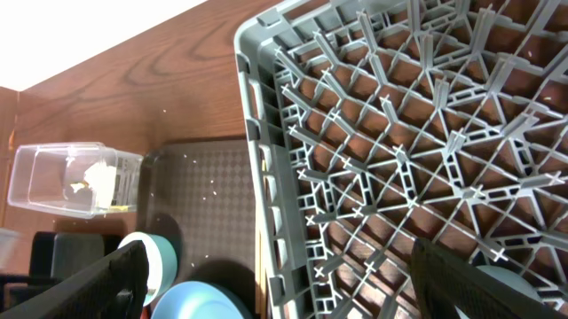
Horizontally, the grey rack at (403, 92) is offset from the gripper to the right.
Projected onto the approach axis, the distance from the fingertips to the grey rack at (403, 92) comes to 295 mm.
